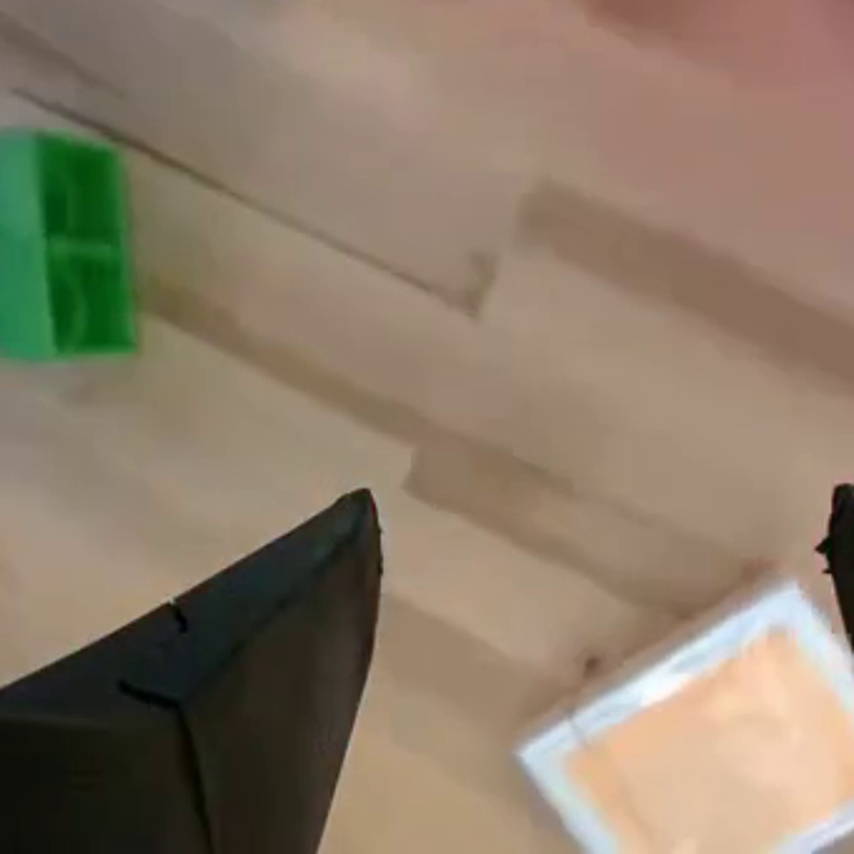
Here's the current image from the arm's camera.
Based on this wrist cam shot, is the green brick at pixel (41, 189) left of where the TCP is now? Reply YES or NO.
YES
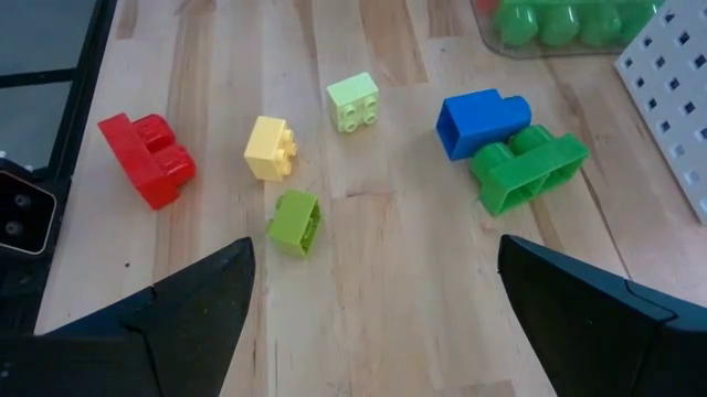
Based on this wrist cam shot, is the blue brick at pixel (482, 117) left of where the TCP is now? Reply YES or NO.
NO
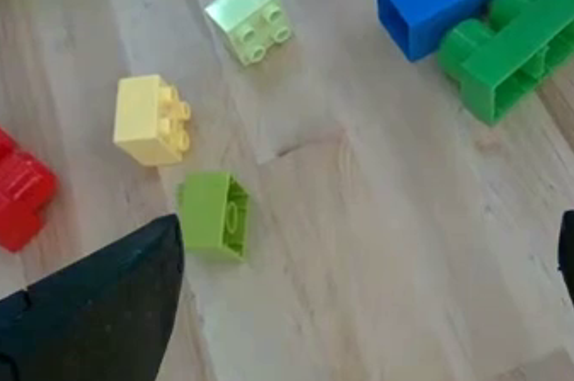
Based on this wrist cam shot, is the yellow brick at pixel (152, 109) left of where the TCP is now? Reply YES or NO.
YES
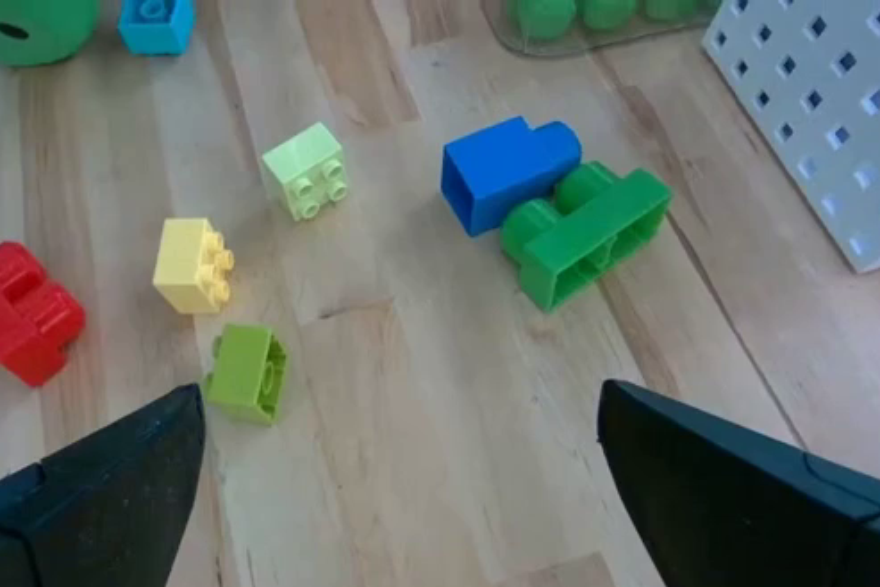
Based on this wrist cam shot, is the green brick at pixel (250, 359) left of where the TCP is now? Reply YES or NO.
YES
